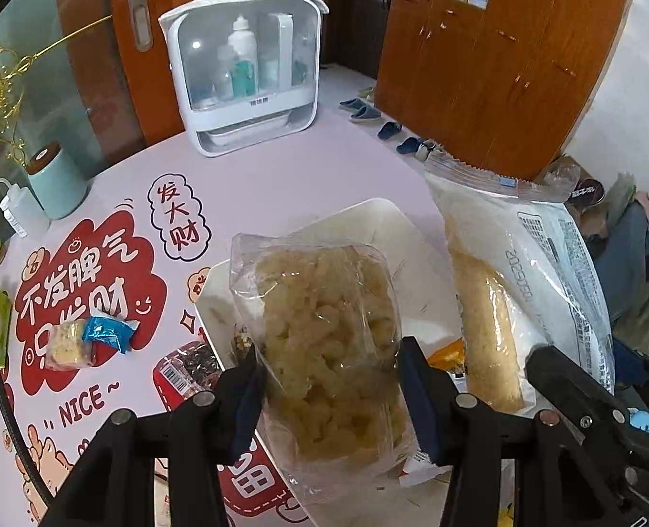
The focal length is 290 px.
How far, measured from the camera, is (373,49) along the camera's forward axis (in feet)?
7.32

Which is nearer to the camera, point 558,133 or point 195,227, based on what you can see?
point 195,227

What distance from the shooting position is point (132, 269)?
1.196ft

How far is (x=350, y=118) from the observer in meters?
1.93

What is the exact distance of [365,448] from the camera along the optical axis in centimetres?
9.8

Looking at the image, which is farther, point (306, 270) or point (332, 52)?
point (332, 52)

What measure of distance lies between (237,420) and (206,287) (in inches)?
9.21

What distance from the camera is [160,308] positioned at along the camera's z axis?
336 mm

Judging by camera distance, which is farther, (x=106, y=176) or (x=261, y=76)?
(x=106, y=176)

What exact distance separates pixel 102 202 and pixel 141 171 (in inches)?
4.01

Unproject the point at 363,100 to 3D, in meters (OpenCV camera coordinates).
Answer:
(0.308, -1.311, 2.085)

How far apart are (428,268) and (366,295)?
233mm

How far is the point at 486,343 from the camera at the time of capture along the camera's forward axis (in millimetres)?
98

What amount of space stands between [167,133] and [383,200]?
21.05 inches

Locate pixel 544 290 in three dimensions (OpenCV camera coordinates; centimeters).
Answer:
(8.1, 0.9, 8.5)

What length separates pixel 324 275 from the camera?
103 mm

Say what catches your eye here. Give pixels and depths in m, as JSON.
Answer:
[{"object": "white tray", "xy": [381, 219], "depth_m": 0.353}]

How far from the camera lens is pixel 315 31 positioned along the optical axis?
38.7 cm
